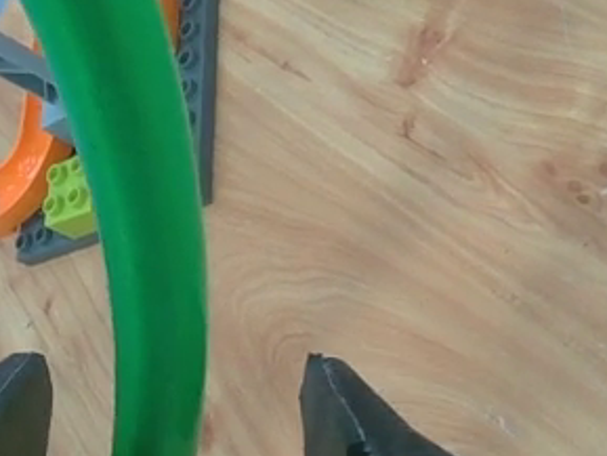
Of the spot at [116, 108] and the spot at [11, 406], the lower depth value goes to the spot at [116, 108].
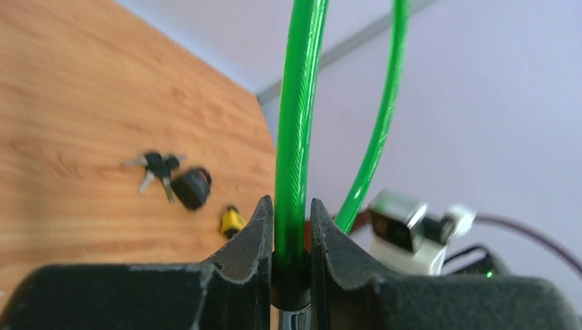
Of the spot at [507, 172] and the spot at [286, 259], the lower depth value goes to the spot at [286, 259].
